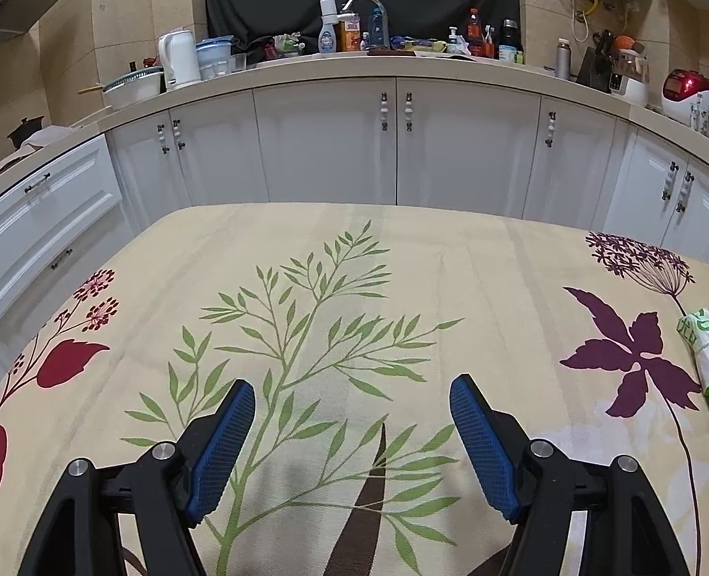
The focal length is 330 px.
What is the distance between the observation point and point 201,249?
0.300 m

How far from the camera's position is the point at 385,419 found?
0.506ft

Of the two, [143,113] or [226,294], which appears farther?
[143,113]

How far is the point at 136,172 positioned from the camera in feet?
3.513

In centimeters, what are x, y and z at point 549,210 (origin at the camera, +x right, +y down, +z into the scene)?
(68.5, -27.8, 97.9)

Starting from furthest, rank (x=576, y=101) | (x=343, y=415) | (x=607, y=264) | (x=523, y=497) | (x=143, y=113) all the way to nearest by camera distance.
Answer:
(x=143, y=113), (x=576, y=101), (x=607, y=264), (x=343, y=415), (x=523, y=497)

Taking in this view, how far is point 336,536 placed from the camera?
0.354 ft

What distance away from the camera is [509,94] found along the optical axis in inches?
30.13

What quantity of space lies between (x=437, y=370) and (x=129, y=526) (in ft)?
0.623

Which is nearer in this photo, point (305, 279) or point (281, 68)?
point (305, 279)

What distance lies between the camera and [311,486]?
127 mm

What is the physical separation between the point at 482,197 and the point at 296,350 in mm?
990

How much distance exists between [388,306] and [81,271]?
4.564 ft

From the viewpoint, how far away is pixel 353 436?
14.8cm

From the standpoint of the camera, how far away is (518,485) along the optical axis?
6.2 cm

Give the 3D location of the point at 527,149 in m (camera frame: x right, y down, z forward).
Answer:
(0.544, -0.442, 0.862)

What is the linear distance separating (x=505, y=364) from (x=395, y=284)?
9.9 cm

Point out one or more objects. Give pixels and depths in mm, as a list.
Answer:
- cluttered counter [400, 63]: 755 mm
